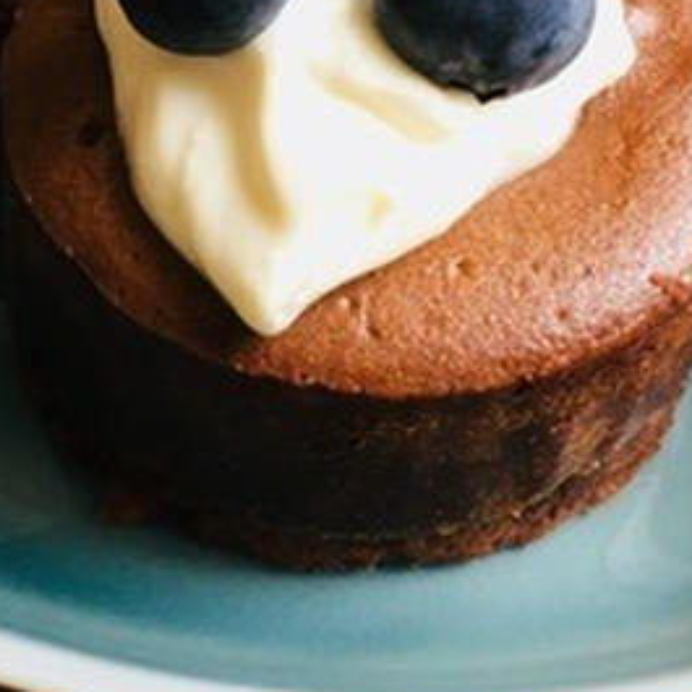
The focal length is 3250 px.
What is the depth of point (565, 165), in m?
0.279
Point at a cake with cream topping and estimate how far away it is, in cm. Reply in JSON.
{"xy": [377, 189], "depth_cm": 26.6}
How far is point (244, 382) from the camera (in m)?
0.270
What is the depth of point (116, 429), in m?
0.284
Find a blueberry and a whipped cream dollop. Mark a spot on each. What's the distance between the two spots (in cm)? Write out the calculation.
Blueberry: at (484, 1), depth ≈ 26.1 cm
Whipped cream dollop: at (325, 137), depth ≈ 26.5 cm
Offset in the image plane ≈ 1.7 cm
Depth offset = 26.5 - 26.1 = 0.4 cm
Total distance = √(offset in the image plane² + depth offset²) = √(1.7² + 0.4²) = 1.7 cm
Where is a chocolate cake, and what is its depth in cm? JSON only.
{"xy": [408, 338], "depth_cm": 27.0}
